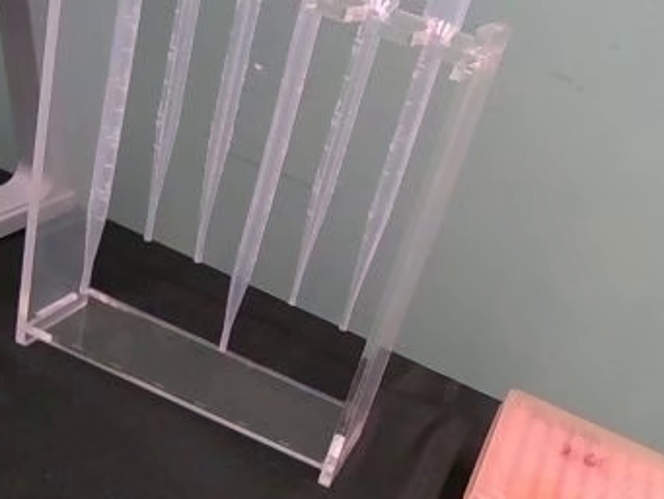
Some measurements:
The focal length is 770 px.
(1) Need depth of the surface at (279, 201) from the camera.
Solution: 0.777 metres
(2) Distance to the surface at (470, 396) exceeds distance to the surface at (117, 443) by how much?
Solution: 0.093 metres
(3) The surface at (117, 443) and the surface at (100, 59): distance?
Solution: 0.152 metres
